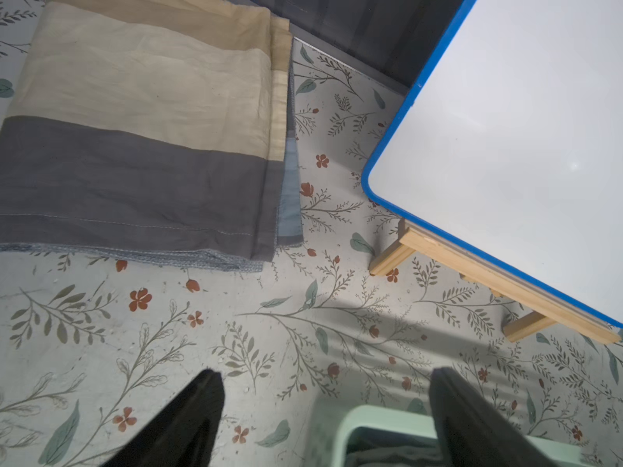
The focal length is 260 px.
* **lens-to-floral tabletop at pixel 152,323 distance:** 218 mm
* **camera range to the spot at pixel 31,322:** 200 mm
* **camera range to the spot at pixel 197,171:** 245 mm
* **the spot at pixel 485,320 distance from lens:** 298 mm
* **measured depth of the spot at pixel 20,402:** 187 mm
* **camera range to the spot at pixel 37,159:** 209 mm
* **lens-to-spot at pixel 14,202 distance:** 198 mm
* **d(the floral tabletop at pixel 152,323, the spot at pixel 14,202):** 125 mm
